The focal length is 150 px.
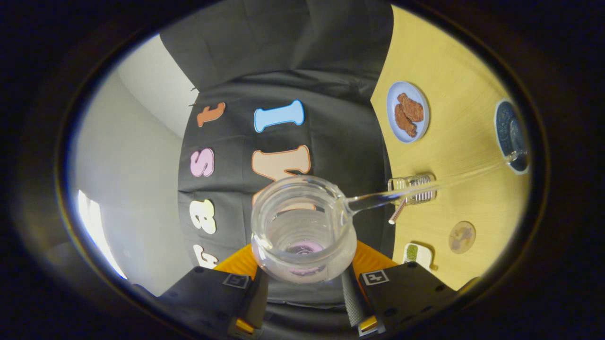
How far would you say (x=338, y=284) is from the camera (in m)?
0.585

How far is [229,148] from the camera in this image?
2.748 feet

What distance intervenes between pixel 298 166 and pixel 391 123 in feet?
1.509

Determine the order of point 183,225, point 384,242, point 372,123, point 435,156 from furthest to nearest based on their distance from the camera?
point 183,225 → point 372,123 → point 384,242 → point 435,156

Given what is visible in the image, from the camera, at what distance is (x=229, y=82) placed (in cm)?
81.0

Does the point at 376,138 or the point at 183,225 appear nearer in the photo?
the point at 376,138

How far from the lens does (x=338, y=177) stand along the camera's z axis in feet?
2.263

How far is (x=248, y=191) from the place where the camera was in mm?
757

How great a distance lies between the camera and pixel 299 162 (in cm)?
73.1

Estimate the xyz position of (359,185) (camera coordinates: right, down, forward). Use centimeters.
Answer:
(23.8, 5.2, 67.0)

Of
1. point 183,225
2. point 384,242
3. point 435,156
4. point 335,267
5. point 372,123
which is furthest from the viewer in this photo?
point 183,225

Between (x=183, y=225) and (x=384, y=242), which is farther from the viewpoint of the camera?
(x=183, y=225)

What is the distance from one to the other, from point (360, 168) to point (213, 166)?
83.6cm

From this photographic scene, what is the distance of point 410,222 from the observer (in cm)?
39.5

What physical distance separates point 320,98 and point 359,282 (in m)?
0.880

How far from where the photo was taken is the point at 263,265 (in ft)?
0.278

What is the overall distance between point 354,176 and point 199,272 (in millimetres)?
686

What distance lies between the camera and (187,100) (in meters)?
0.945

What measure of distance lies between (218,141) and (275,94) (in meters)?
0.496

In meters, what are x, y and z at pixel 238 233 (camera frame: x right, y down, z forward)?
(-0.367, 0.360, 0.725)

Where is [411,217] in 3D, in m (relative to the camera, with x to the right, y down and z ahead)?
(0.331, 0.151, 0.392)

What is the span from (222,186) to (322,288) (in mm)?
844

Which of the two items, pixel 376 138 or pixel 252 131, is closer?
pixel 376 138
